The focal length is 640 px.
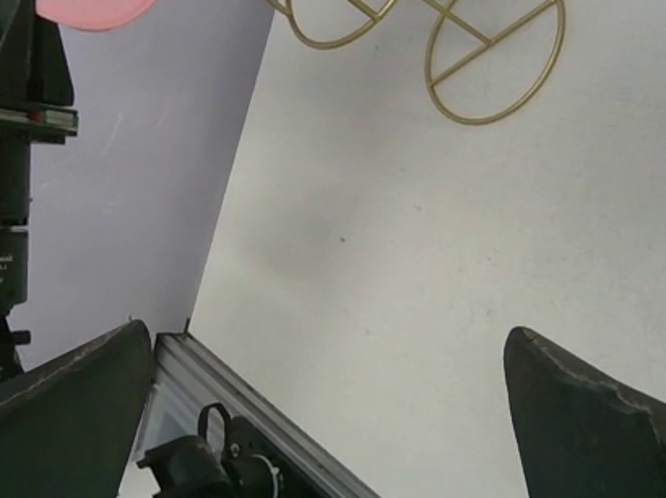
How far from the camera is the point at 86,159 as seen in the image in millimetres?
796

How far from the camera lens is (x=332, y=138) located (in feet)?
2.342

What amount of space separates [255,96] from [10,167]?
1.588 feet

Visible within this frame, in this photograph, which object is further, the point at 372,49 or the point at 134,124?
the point at 134,124

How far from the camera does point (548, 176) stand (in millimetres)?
502

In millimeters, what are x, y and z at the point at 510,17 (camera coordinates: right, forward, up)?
(154, 550, 201)

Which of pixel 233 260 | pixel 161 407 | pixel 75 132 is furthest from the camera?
pixel 161 407

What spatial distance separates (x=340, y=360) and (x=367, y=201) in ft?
0.546

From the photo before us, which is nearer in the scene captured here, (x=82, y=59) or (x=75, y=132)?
(x=75, y=132)

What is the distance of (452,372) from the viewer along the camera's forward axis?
1.795 feet

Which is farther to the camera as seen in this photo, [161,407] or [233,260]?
[161,407]

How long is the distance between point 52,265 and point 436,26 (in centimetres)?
54.6

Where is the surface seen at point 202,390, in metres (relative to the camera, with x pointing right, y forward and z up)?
(-0.174, 0.847, -0.189)

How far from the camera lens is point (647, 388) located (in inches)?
16.65

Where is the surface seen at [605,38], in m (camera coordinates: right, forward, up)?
(0.208, 0.481, 0.161)

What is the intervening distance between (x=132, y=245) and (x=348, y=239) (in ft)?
1.137

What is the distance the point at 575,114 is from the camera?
49.1cm

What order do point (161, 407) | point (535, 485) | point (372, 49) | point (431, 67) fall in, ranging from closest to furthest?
point (535, 485), point (431, 67), point (372, 49), point (161, 407)

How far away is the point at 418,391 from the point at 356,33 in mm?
383

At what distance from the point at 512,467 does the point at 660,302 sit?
0.173m

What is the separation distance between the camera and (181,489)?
0.589 meters

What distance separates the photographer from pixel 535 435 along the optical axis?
0.126 meters

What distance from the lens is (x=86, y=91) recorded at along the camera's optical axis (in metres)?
0.772
